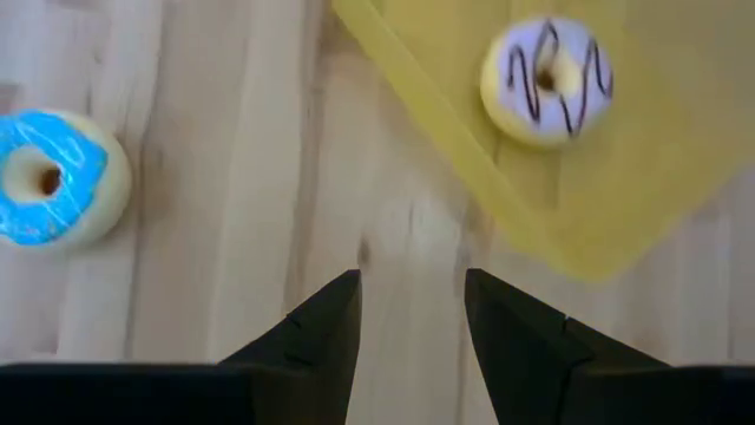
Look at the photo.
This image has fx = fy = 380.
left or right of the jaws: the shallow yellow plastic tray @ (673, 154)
right
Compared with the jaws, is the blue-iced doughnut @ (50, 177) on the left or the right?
left
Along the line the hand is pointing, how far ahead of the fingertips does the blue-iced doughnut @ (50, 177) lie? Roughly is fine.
approximately 12 centimeters
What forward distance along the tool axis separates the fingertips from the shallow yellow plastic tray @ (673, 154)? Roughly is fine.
approximately 17 centimeters
